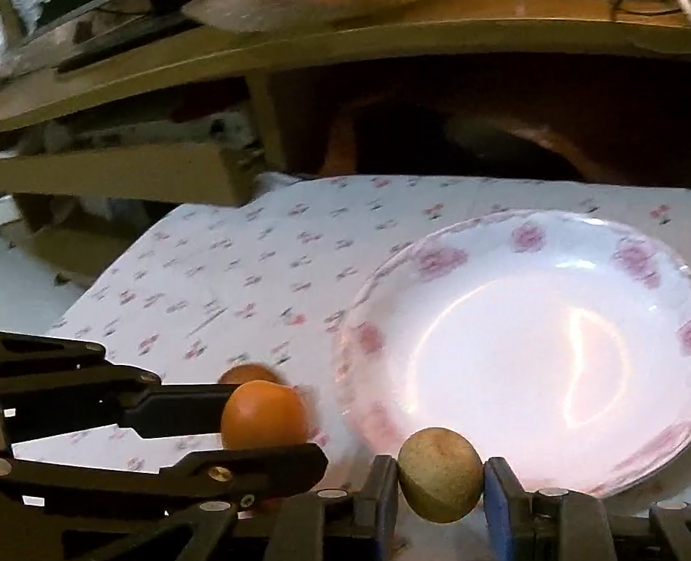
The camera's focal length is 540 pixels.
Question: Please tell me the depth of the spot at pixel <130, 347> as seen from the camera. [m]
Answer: Somewhere near 0.347 metres.

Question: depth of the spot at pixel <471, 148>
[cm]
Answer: Approximately 46.5 centimetres.

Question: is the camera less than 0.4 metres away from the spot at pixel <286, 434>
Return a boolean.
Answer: True

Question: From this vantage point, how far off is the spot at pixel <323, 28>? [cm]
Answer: Close to 35.6 centimetres.

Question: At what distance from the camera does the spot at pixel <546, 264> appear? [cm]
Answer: The depth is 28.1 centimetres.

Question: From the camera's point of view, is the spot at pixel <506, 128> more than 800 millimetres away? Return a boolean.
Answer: False

